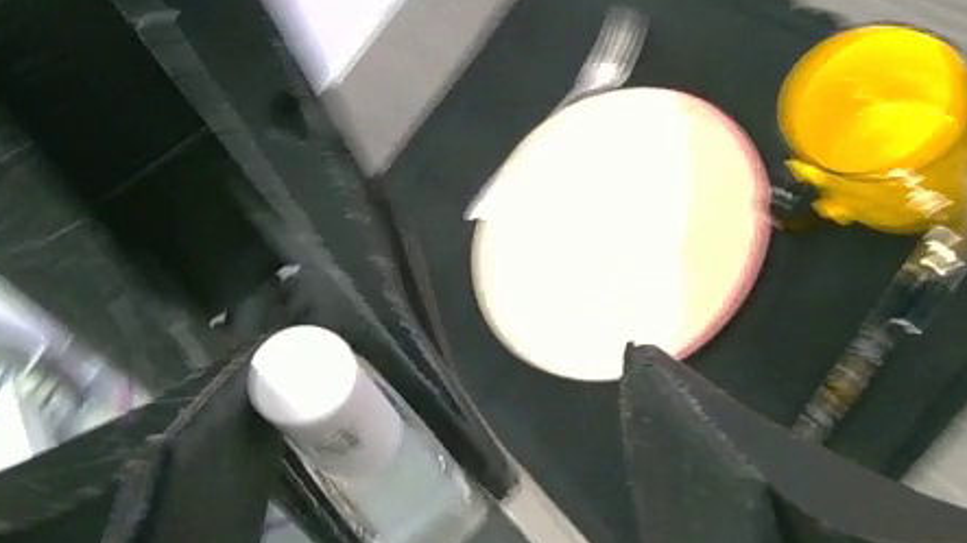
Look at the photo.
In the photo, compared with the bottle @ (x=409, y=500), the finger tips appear higher.
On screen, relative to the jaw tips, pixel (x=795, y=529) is lower.
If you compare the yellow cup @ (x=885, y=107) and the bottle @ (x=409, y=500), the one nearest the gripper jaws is the bottle.
